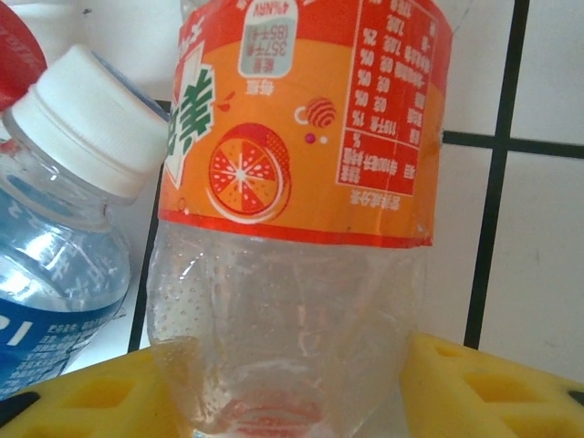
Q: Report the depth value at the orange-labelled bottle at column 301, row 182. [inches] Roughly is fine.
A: 2in, roughly.
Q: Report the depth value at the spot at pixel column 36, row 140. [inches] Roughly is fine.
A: 3in, roughly.
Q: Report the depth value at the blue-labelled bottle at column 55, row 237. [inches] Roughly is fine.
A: 3in, roughly.
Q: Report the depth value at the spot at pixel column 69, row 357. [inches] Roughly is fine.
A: 3in, roughly.
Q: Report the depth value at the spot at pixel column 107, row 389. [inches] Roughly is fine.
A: 3in, roughly.
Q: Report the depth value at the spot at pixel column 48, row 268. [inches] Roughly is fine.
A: 3in, roughly.
